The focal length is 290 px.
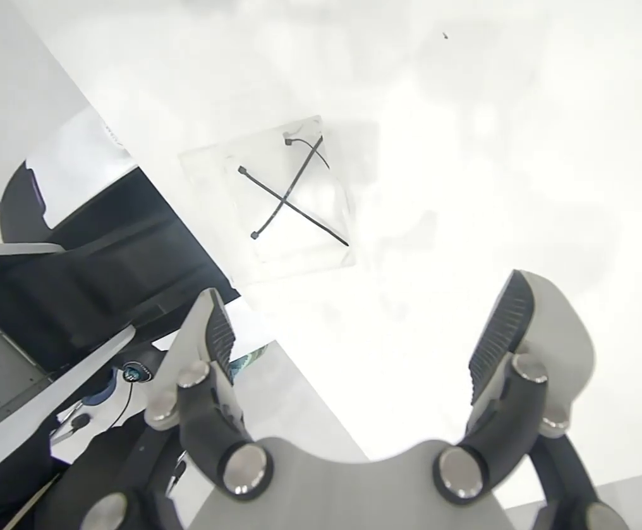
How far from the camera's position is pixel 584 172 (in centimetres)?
17.4

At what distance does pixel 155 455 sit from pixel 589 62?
0.279 metres

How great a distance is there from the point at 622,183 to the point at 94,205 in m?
0.810

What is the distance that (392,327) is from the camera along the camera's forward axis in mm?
243

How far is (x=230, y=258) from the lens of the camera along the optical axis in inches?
9.90

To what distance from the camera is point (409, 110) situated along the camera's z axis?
187mm

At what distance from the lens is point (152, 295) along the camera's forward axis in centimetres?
64.4

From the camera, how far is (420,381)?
25.6 cm

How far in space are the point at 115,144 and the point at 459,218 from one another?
0.636 metres

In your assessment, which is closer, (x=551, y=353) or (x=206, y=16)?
(x=551, y=353)

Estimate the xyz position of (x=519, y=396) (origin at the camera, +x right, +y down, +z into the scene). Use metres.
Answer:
(0.046, 0.030, 0.058)

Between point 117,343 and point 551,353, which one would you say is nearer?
point 551,353

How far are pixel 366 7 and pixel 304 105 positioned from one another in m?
0.067

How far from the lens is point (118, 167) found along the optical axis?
591mm

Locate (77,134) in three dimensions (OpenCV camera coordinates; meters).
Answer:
(-0.456, -0.247, 0.608)

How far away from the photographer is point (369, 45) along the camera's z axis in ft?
0.592

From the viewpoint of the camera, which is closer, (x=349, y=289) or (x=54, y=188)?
(x=349, y=289)

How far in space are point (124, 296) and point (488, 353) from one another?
69.8 centimetres

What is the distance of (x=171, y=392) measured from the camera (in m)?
0.084

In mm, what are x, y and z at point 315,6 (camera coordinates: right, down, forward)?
(-2, -161, 180)

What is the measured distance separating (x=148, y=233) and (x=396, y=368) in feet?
1.982

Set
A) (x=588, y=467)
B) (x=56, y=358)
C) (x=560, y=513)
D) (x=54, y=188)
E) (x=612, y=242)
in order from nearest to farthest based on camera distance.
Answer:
(x=560, y=513) → (x=612, y=242) → (x=588, y=467) → (x=56, y=358) → (x=54, y=188)

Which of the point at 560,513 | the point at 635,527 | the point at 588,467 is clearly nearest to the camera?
the point at 560,513
